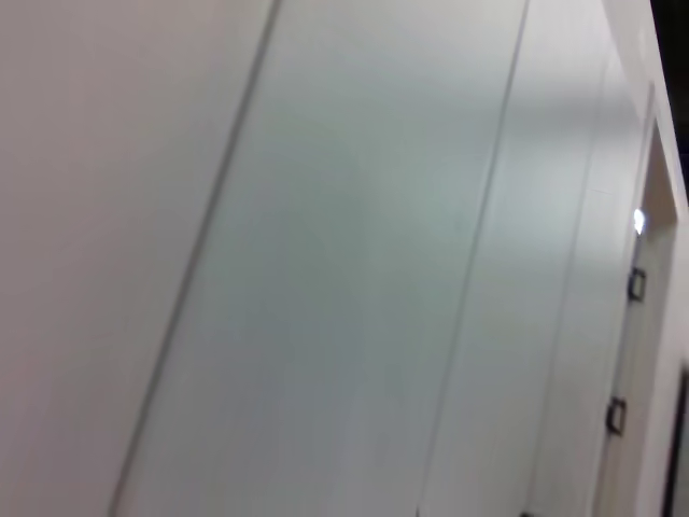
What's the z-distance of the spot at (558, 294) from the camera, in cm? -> 93.6 cm.
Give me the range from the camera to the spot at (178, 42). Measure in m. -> 0.350 m.
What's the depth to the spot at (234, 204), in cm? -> 39.4 cm.
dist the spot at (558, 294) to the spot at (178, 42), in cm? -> 72.6 cm.
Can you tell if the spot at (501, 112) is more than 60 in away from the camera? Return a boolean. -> False
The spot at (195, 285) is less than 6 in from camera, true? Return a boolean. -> False
